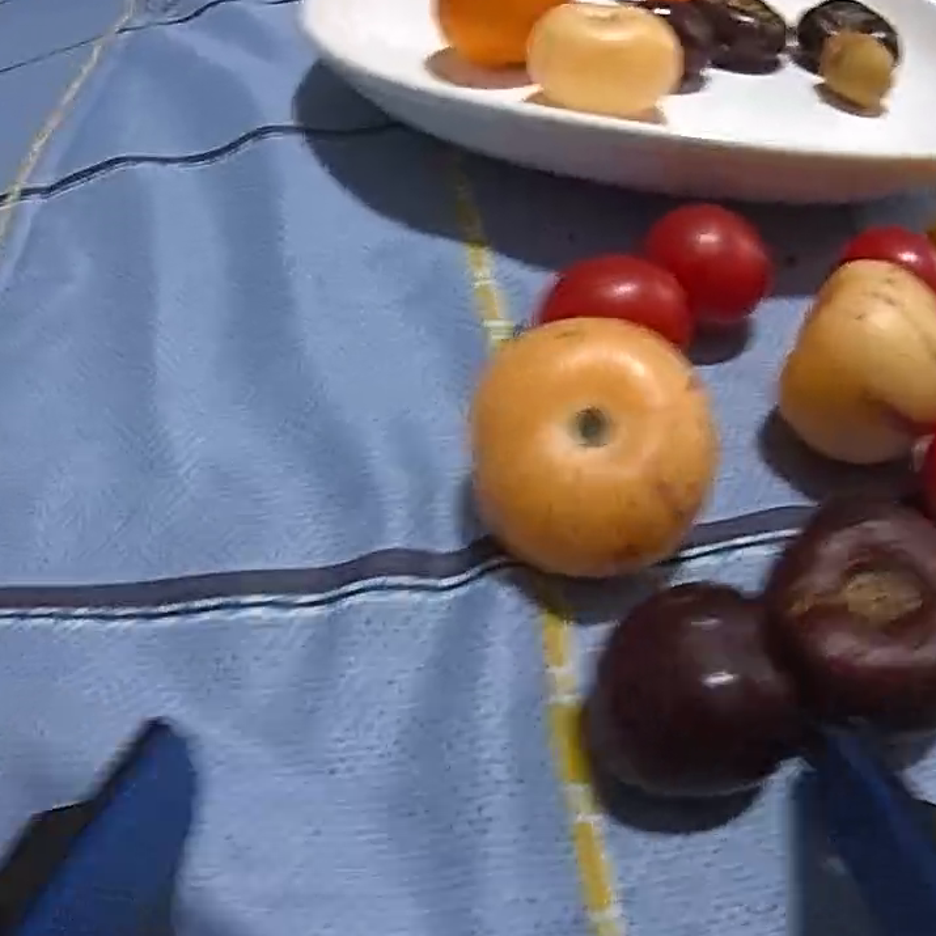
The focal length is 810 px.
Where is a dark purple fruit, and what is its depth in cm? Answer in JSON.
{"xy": [691, 708], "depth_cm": 10.7}
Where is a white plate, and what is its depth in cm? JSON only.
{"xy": [364, 5], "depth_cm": 25.3}
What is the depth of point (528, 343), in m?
0.135
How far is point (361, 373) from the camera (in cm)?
17.3
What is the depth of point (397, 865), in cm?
11.4
